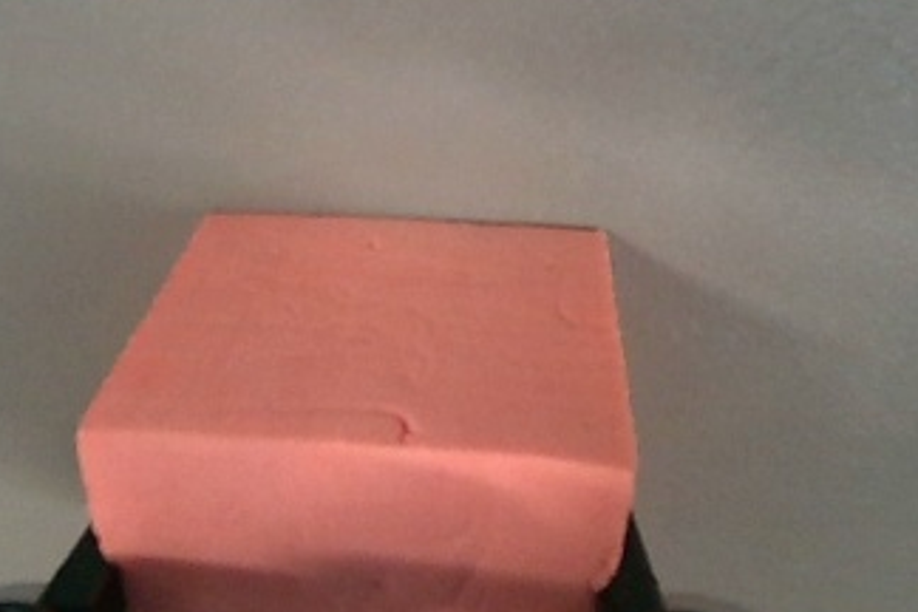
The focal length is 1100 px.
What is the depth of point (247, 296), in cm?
14.3
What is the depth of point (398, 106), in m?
0.163
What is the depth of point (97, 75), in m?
0.164
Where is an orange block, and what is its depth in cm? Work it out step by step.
Pixel: (358, 434)
Opposite edges: (92, 517), (627, 517)
Span in the image = 627 - 92 = 535 px
True span: about 5.9 cm
Distance from the camera = focal length * true span / span in the image = 1100 * 5.9 / 535 = 12.1 cm
